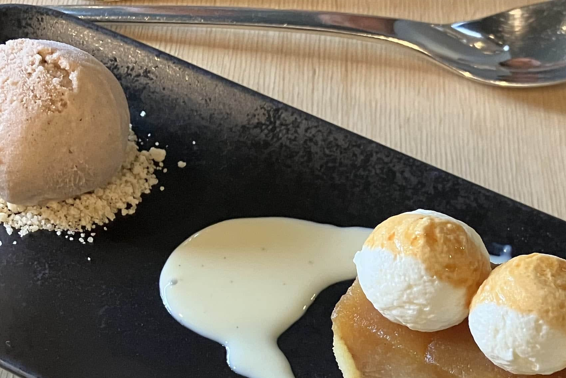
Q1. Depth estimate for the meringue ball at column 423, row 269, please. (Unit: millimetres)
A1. 260 millimeters

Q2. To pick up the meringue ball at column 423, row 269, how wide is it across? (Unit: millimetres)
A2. 29 millimeters

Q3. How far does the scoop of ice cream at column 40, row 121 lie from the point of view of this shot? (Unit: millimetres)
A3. 307 millimeters

